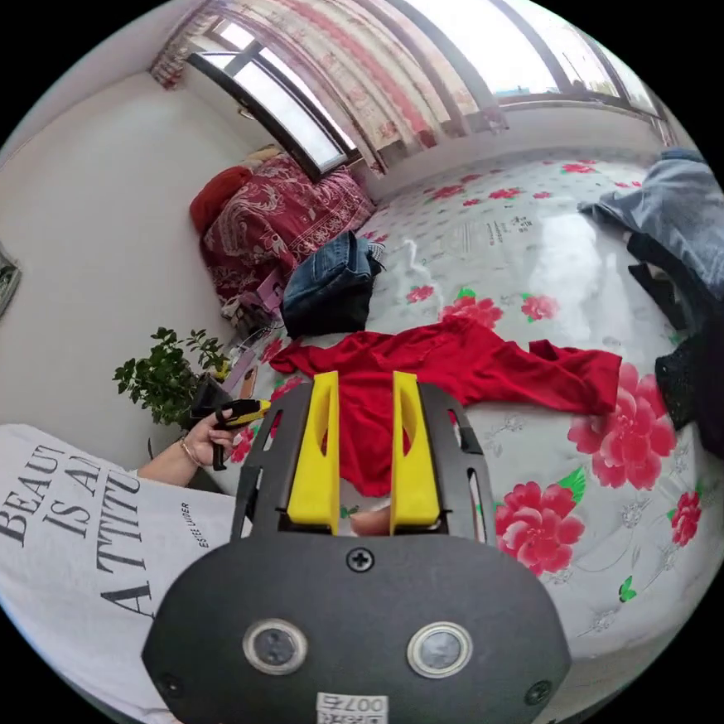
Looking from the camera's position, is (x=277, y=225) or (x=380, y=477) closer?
(x=380, y=477)

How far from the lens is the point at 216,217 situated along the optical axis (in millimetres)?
1067

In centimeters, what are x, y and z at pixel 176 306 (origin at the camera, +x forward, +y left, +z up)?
(109.0, 108.3, 34.6)

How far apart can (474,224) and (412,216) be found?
467 mm

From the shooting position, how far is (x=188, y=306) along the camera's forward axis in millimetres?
1147

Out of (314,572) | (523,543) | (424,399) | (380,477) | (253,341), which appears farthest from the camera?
(253,341)

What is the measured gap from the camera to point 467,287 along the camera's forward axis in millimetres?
576

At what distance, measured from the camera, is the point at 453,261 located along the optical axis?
68.4 centimetres

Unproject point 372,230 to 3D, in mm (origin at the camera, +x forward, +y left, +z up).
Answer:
(1297, -71, 795)

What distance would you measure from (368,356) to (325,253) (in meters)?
0.419

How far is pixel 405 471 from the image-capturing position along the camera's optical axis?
0.222 ft

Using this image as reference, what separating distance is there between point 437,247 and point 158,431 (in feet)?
5.217

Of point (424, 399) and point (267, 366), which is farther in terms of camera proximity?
point (267, 366)

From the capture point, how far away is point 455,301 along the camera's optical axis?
0.569 meters

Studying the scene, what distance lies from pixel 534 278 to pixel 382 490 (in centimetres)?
58.6

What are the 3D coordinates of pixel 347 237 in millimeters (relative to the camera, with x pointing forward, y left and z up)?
(728, 44, 421)

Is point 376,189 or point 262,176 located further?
point 376,189

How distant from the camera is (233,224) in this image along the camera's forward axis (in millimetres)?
982

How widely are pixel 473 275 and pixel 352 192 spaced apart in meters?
1.334

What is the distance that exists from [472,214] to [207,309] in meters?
1.519

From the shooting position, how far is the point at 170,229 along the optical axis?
1007mm

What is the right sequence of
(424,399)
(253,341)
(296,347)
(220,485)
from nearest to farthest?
(424,399)
(220,485)
(296,347)
(253,341)

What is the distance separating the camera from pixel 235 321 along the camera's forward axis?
1.321 m
